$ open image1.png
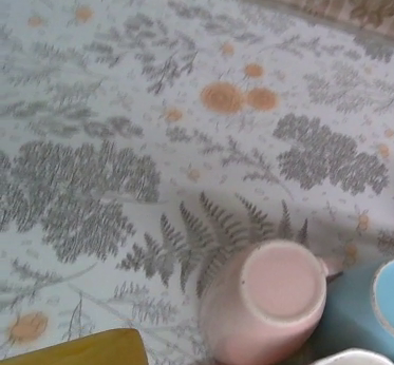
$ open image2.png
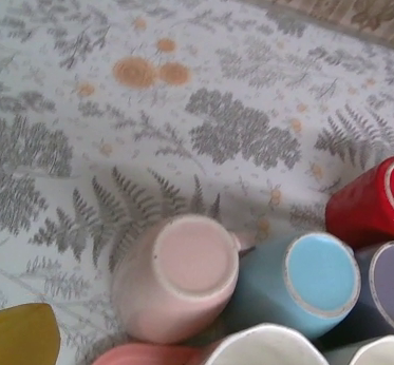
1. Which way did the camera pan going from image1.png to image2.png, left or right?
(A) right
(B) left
(A) right
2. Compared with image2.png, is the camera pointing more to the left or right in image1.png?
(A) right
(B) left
(B) left
